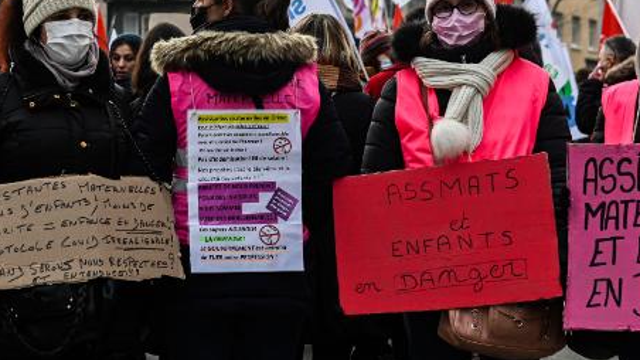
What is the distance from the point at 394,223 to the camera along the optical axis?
443 cm

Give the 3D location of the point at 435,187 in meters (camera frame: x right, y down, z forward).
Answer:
(0.38, 0.03, 4.37)

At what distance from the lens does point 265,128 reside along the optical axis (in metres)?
4.20

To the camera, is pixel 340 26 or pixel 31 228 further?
pixel 340 26

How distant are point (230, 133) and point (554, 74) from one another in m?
10.1

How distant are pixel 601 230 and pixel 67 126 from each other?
5.85 ft

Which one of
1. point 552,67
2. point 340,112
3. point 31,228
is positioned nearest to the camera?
point 31,228

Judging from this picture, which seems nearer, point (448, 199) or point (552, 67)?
point (448, 199)

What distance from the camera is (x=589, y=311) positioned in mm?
4293

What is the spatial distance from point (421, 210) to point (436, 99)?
37 cm

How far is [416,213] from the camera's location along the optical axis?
441 centimetres

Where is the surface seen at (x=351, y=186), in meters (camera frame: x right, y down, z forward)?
(0.11, 0.02, 4.40)

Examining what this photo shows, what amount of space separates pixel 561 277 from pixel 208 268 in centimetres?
118

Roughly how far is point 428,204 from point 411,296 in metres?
0.31

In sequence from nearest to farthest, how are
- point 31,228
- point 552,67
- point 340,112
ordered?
point 31,228, point 340,112, point 552,67

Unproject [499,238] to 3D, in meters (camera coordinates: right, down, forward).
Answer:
(0.59, 0.19, 4.34)

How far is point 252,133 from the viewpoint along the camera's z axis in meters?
4.18

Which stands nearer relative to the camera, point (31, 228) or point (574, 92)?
point (31, 228)

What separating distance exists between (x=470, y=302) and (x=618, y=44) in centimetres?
520

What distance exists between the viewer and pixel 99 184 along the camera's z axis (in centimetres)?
408

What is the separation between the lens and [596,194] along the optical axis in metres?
4.34

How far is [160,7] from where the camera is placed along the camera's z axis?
60.2 metres

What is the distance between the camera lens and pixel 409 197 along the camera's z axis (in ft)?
14.4
